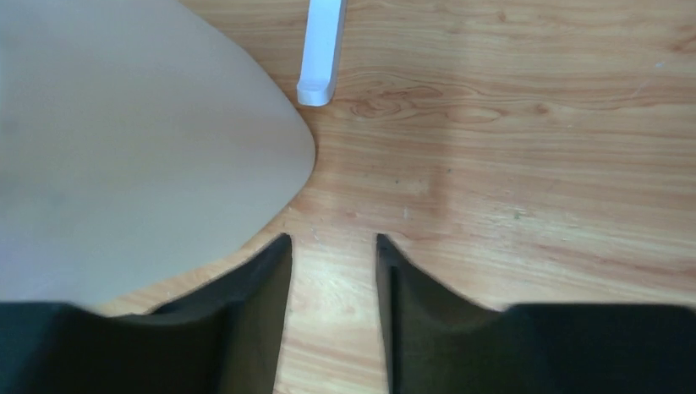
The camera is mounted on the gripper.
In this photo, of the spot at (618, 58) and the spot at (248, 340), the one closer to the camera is the spot at (248, 340).
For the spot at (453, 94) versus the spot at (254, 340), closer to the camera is the spot at (254, 340).
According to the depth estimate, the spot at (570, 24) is 28 cm from the camera.
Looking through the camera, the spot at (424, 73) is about 32 cm away.
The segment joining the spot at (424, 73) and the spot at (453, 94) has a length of 3 cm.
